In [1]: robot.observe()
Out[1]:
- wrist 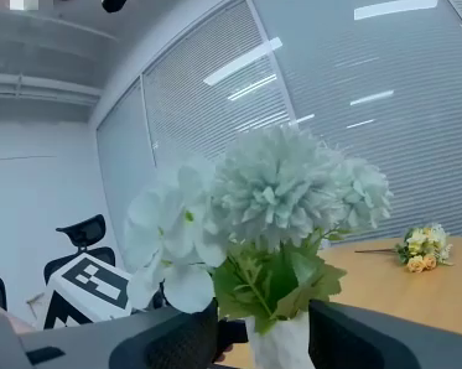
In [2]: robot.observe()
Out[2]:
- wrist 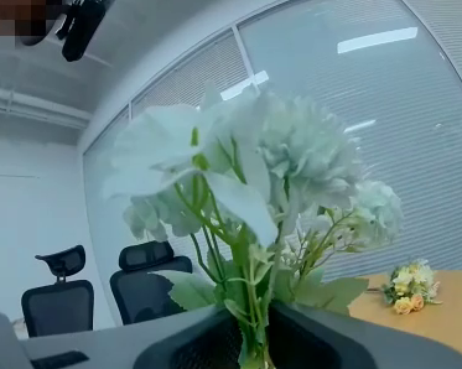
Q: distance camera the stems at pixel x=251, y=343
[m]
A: 0.084 m
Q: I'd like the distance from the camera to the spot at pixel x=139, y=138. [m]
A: 0.102 m
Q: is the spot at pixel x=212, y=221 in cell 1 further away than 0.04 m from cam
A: Yes
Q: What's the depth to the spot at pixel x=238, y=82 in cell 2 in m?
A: 1.070 m
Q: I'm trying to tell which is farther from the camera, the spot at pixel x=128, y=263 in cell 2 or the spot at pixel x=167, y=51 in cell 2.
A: The spot at pixel x=167, y=51 in cell 2
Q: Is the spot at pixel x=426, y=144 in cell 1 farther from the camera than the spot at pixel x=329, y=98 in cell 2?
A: No
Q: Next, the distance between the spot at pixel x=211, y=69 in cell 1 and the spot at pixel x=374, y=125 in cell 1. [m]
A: 1.004 m
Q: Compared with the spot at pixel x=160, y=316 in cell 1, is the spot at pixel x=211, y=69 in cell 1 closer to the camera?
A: No
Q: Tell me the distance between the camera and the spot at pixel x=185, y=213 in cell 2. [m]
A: 0.098 m
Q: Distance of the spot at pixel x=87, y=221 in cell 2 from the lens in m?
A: 1.851 m
